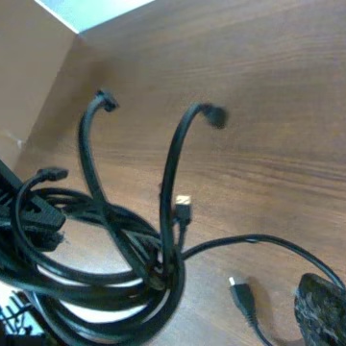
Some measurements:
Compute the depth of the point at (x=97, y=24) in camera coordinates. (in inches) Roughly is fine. 37
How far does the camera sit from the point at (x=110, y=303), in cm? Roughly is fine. 16
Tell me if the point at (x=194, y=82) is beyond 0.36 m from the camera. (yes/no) yes
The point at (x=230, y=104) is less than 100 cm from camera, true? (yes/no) yes
